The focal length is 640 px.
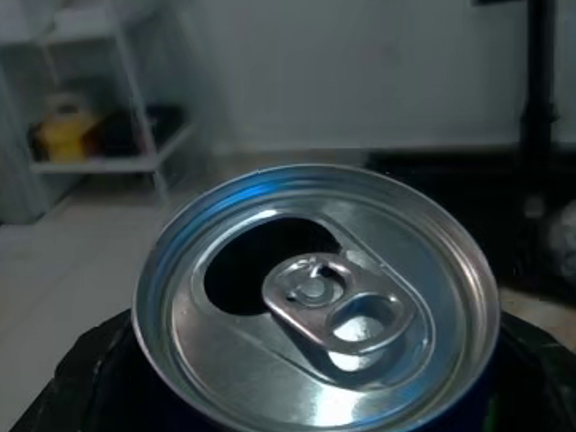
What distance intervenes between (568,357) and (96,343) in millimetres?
63

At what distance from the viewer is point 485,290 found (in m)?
0.086

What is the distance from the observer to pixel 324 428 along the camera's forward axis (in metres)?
0.071

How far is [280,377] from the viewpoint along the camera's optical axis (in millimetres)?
75

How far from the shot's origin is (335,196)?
0.097m

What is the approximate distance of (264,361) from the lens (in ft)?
0.250

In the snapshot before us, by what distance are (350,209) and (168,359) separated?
0.114ft

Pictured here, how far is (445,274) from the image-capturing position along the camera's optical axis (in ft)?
0.281

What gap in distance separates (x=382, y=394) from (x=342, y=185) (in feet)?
0.118

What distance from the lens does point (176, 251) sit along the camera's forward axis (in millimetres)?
91

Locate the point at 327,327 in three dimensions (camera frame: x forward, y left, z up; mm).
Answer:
(76, -5, -13)

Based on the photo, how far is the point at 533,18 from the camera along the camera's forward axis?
1.206 m

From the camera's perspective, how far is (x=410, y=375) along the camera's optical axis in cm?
7.6

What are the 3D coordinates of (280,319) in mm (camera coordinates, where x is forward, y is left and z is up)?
(79, 1, -13)

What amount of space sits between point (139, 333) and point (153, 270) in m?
0.015

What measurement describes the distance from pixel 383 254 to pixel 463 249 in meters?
0.012

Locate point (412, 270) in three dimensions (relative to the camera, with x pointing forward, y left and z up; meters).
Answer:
(0.085, -0.017, -0.007)

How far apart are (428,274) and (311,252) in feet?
0.059
